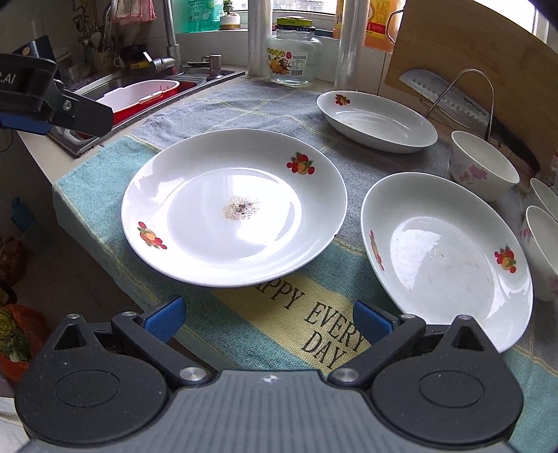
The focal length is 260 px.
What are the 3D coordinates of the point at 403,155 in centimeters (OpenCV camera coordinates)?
(18.1, -11.3, 30.5)

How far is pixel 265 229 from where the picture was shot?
8.22 inches

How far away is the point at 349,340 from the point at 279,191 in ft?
0.474

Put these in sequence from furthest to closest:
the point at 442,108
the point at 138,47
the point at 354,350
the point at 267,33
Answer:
the point at 138,47 → the point at 267,33 → the point at 442,108 → the point at 354,350

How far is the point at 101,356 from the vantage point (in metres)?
0.055

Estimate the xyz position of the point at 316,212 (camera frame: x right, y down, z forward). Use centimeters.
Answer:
(3.8, -2.2, 21.1)

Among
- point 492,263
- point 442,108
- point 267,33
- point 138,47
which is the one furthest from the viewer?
point 138,47

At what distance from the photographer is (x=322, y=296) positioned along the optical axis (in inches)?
7.03

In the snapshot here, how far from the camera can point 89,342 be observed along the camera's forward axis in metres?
0.060

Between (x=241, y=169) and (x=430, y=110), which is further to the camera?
(x=430, y=110)

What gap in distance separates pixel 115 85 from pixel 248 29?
629 millimetres

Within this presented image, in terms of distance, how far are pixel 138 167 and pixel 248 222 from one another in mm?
168

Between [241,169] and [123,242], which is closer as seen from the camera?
[123,242]

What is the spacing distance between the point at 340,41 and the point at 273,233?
0.429m

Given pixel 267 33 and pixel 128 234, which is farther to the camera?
pixel 267 33

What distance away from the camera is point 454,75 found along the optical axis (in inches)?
11.50

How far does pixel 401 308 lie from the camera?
13.5 centimetres

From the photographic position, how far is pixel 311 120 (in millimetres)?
348

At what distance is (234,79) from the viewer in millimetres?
510

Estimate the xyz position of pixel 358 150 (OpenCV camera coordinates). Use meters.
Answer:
(0.113, -0.114, 0.306)

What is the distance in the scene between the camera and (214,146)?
0.257 metres

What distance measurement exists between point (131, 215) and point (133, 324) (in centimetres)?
13.3

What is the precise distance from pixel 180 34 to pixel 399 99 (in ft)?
2.303
